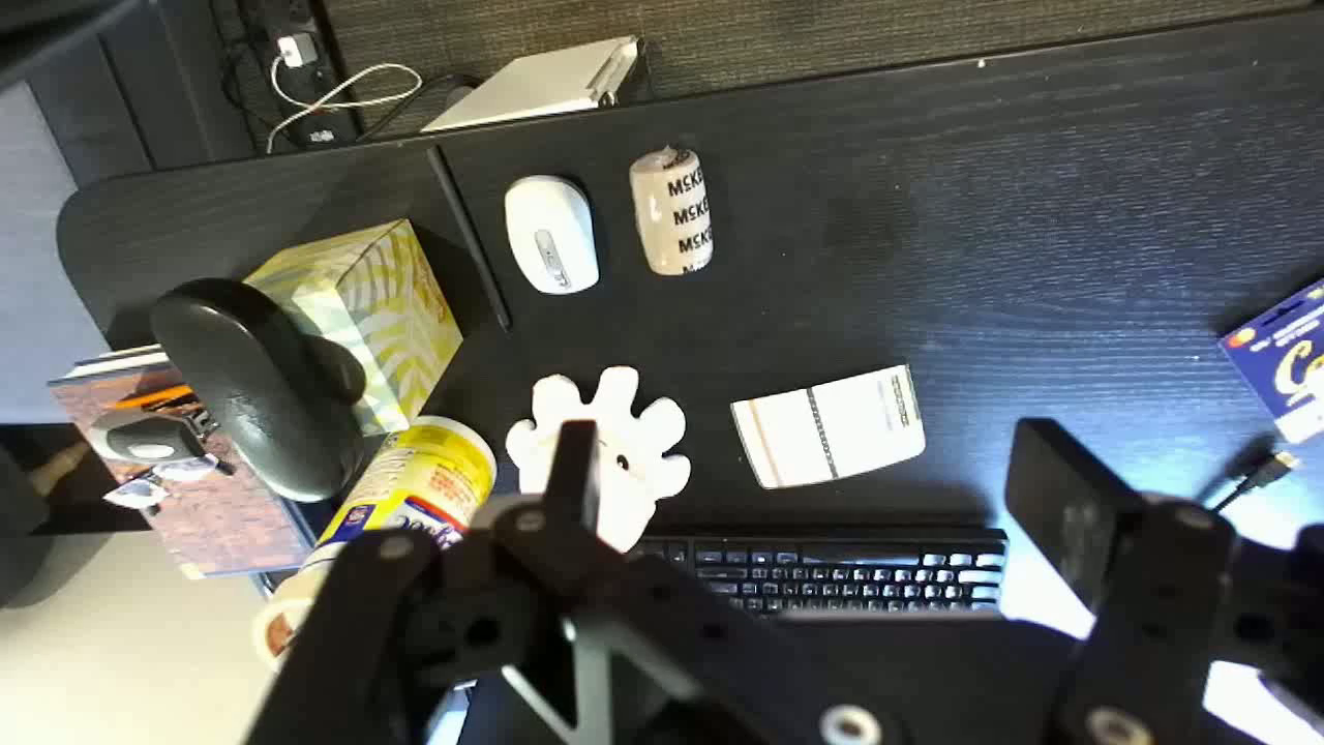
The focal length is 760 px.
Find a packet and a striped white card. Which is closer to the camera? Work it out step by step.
Packet: at (1289, 356), depth ≈ 59.1 cm
Striped white card: at (829, 426), depth ≈ 65.4 cm
Comparison: 59.1 < 65.4
Answer: packet
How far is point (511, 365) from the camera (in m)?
0.659
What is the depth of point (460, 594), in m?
0.110
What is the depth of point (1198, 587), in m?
0.093
